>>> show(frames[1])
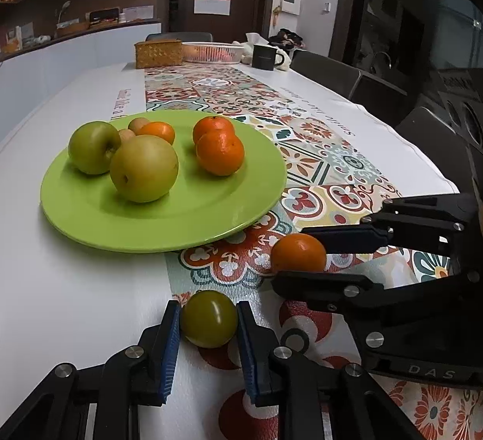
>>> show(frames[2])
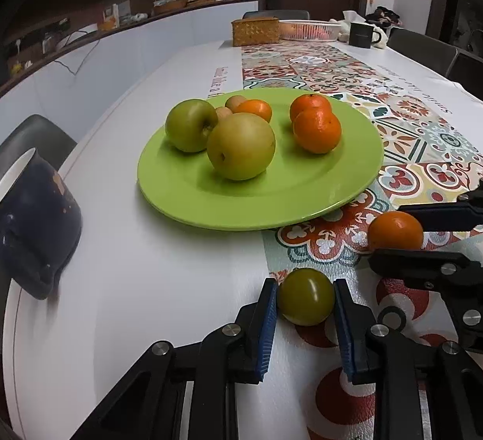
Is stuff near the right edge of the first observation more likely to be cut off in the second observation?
yes
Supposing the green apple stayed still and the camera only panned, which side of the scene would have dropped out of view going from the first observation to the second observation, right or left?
right
